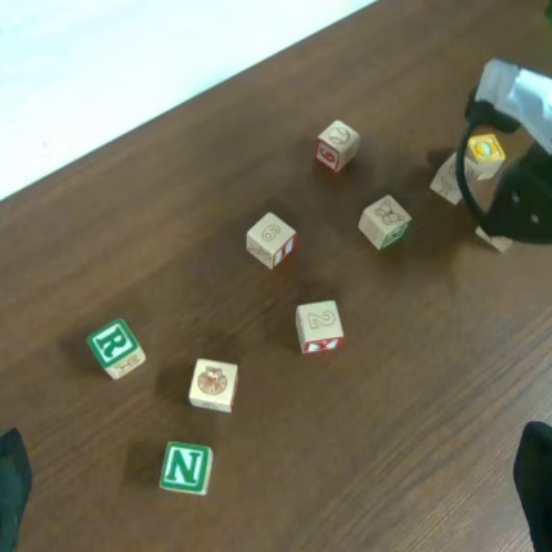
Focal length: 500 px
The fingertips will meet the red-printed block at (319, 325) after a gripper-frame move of 34 millimetres to the right, 132 millimetres down and 259 millimetres forward.
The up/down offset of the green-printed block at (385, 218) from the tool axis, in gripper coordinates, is 73 millimetres down.
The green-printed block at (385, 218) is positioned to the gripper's right.
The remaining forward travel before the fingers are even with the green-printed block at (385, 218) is 339 millimetres.
